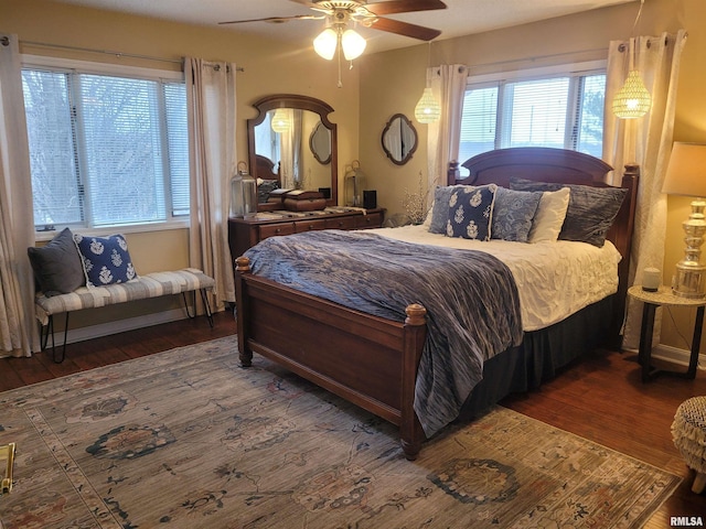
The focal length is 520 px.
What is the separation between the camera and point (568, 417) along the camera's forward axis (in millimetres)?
2939

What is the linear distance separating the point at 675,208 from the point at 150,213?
4.09 meters

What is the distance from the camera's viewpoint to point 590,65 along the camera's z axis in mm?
3998

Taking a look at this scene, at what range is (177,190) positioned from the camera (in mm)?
4648

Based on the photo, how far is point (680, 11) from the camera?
350 cm

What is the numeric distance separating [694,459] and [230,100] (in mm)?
4246

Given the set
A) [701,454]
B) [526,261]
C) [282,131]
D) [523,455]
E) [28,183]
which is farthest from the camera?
[282,131]

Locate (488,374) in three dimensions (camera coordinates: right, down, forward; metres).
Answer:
(0.73, 0.59, 2.84)

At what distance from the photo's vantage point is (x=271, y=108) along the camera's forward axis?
5102 millimetres

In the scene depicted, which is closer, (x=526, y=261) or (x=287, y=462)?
(x=287, y=462)

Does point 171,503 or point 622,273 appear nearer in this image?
point 171,503

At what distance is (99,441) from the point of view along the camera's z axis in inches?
106

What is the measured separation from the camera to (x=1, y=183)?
11.8 feet

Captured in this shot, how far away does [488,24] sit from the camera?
14.4ft

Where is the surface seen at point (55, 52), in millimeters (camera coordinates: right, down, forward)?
(-2166, -1547, 3822)

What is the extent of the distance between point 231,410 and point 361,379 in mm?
803

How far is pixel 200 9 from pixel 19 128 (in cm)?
156

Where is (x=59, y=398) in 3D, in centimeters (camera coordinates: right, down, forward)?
(-177, 81, 316)

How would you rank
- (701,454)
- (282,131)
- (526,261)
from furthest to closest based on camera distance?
(282,131), (526,261), (701,454)

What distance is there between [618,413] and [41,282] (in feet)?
12.8

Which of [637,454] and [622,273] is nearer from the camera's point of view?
[637,454]

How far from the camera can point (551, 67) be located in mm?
4234

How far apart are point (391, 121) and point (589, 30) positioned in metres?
2.13
